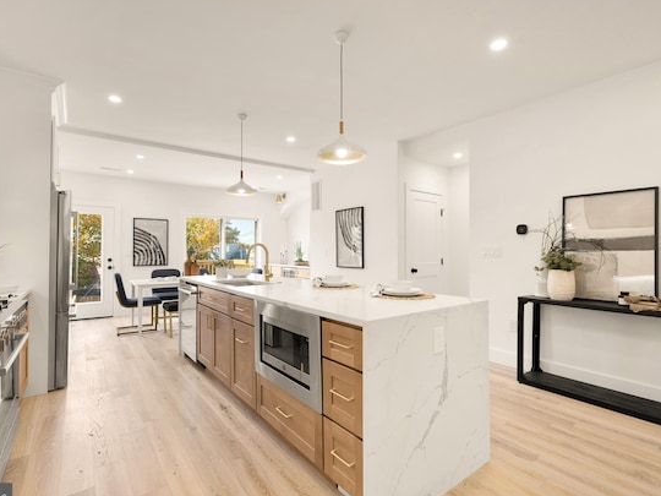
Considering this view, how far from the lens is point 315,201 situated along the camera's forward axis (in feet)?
20.4

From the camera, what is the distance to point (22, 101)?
287cm

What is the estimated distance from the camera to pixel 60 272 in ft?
9.79

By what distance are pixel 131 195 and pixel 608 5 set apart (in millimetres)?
7064

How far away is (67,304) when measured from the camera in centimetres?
302

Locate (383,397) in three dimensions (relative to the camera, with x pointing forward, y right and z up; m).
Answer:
(1.54, 0.23, -0.64)

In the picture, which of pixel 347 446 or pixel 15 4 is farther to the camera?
pixel 15 4

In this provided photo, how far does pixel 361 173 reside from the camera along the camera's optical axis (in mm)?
5310

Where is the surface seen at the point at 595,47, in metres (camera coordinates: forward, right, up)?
(2.60, 1.88, 1.43)

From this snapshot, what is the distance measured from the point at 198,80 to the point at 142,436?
278cm

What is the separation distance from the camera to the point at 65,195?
120 inches

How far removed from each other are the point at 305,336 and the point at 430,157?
3.79m

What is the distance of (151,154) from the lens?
5177mm

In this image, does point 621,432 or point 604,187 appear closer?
point 621,432

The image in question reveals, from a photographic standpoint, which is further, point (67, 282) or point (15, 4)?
point (67, 282)

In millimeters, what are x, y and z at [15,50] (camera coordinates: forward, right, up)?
(2555, -2321, 1450)

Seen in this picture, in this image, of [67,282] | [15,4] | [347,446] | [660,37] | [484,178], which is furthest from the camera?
[484,178]

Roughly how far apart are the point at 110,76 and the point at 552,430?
4291 mm

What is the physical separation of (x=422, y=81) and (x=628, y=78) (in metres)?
1.60

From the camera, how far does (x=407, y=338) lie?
1632mm

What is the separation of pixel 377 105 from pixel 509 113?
135 centimetres

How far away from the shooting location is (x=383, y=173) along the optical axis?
16.3 ft

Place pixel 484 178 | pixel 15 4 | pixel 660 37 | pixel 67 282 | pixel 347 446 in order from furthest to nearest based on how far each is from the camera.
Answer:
1. pixel 484 178
2. pixel 67 282
3. pixel 660 37
4. pixel 15 4
5. pixel 347 446
